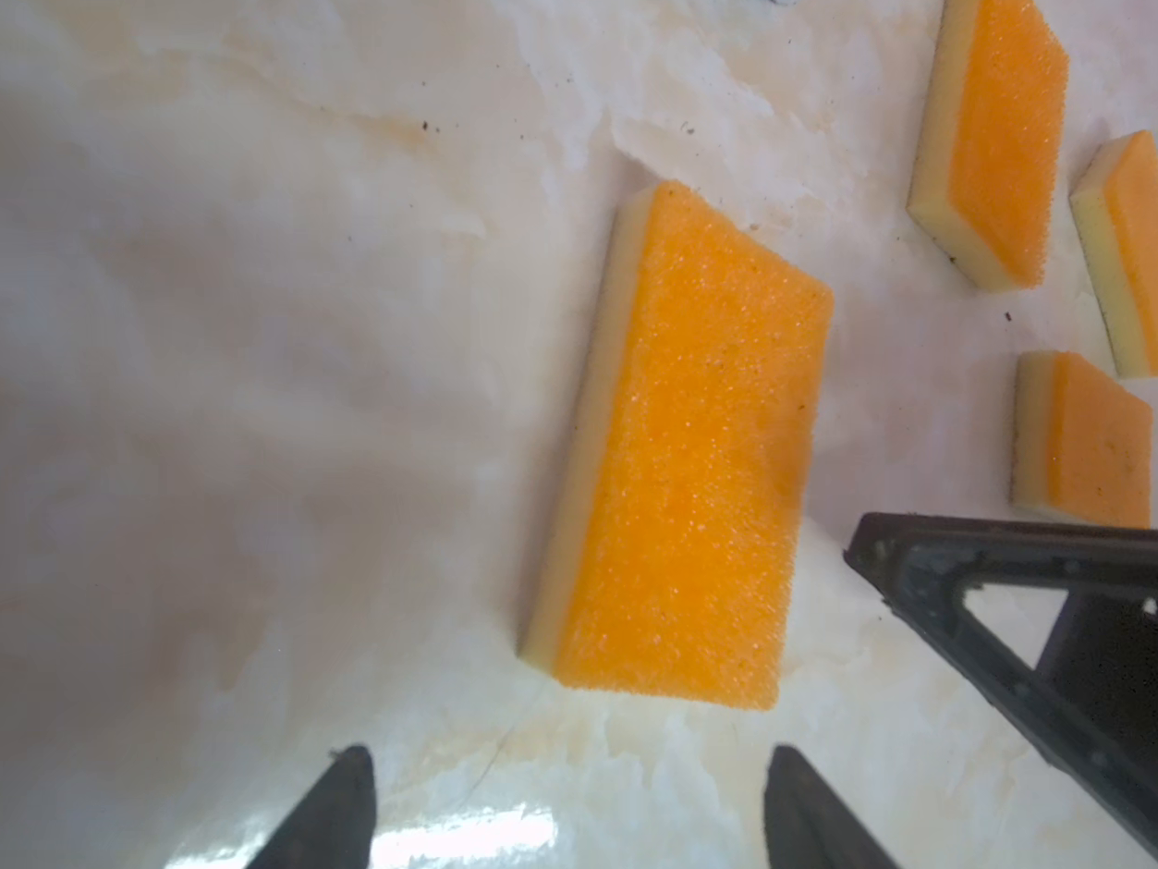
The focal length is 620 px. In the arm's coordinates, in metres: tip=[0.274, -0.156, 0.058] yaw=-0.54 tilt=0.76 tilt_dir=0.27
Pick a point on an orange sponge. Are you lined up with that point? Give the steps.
Orange sponge: pixel (1084, 430)
Going straight down, the gripper lands at: (428, 686)
Gap right in the image ≈ 0.313 m
Gap up in the image ≈ 0.062 m
Image right, in the arm's axes = (cos(yaw), sin(yaw)) = (cos(-0.54), sin(-0.54)) = (0.858, -0.514)
Image up, in the arm's axes = (-sin(yaw), cos(yaw)) = (0.514, 0.858)
Move = gap right × image right + gap up × image up = 0.313 × (0.858, -0.514) + 0.062 × (0.514, 0.858) = (0.300, -0.108) m
Target = tip + move = (0.274, -0.156) + (0.300, -0.108) = (0.574, -0.264) m
Length of the move = √(0.300² + (-0.108)²) = 0.319 m
Lined up (within 0.02 m)? 0.319 ≥ 0.02, so no
